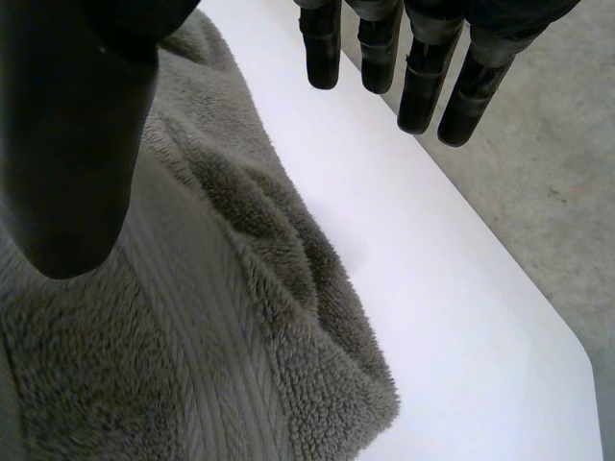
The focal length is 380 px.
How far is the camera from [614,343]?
56.7 centimetres

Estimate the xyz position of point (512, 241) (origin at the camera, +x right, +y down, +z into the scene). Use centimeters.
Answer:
(33.8, 2.3, 61.0)

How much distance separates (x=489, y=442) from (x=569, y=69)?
1.609ft

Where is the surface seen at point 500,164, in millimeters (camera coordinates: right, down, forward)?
(308, -99, 591)

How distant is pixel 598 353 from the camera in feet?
1.91

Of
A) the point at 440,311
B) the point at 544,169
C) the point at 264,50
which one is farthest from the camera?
the point at 544,169

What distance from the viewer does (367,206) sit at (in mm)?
423

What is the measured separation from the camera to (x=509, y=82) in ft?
1.82

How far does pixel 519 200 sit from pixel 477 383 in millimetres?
346

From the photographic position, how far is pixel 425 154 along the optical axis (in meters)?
0.63

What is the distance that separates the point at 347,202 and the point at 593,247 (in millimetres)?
412

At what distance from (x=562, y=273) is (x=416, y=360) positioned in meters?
0.40

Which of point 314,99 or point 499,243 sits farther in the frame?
point 499,243

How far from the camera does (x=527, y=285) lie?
22.60 inches

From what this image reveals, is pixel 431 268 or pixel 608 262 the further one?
pixel 608 262

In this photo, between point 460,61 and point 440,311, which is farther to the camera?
point 460,61

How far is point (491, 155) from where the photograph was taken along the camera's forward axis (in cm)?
59.5

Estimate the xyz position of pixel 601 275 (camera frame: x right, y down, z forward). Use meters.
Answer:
(0.440, 0.071, 0.554)

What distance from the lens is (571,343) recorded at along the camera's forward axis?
0.56 metres

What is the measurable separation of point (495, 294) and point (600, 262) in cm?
19.8

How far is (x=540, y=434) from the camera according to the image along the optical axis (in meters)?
0.38

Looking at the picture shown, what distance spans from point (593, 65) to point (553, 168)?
141 mm

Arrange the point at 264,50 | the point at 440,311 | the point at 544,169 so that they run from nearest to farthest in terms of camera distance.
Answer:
1. the point at 440,311
2. the point at 264,50
3. the point at 544,169
